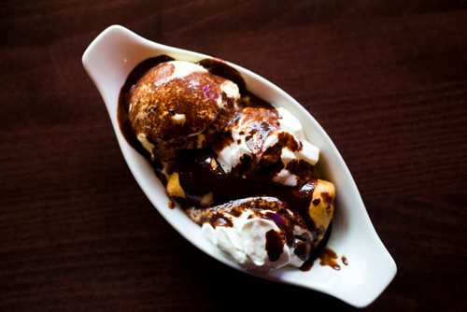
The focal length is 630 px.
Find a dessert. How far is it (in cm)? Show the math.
Position in the image: (229, 161)
Edge pixels: (139, 65), (315, 252)
Size in pixels = √((315 - 139)² + (252 - 65)²) = 257 px
Real size ≈ 15.7 cm
Distance from the camera = focal length · real size / size in pixels = 630 · 15.7 / 257 = 38.5 cm
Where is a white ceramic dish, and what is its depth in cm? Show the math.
Position in the image: (334, 168)
Edge pixels: (91, 45), (388, 283)
Size in pixels = √((388 - 91)² + (283 - 45)²) = 381 px
Real size ≈ 23.7 cm
Distance from the camera = focal length · real size / size in pixels = 630 · 23.7 / 381 = 39.2 cm
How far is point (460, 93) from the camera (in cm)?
43.7
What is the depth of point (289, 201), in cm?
38.4
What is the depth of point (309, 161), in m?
0.384
